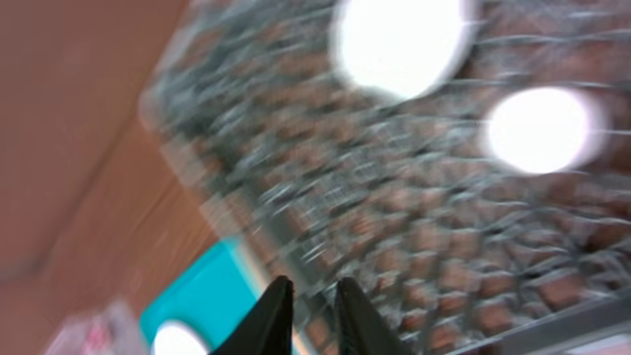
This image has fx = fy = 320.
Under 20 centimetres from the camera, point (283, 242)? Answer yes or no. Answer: No
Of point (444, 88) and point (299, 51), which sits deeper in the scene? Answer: Point (299, 51)
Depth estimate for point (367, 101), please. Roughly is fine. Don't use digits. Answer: Thirty-six centimetres
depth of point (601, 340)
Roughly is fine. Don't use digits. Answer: Twenty-six centimetres
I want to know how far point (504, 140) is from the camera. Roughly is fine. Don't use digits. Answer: Twenty-eight centimetres
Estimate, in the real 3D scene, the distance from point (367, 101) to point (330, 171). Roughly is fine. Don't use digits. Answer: Ten centimetres
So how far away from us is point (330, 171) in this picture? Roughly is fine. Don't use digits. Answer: Forty centimetres
